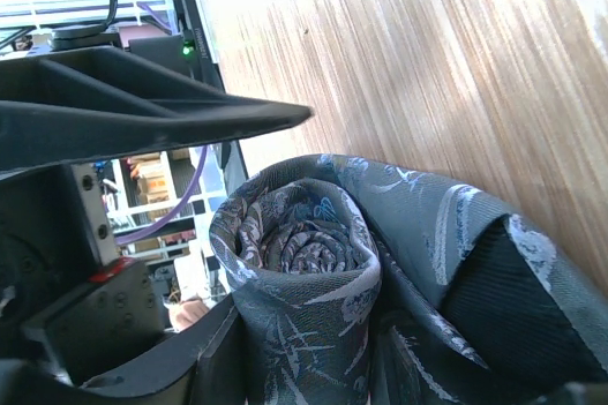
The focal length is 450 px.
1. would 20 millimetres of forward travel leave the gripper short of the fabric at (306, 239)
No.
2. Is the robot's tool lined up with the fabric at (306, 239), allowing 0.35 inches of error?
No.
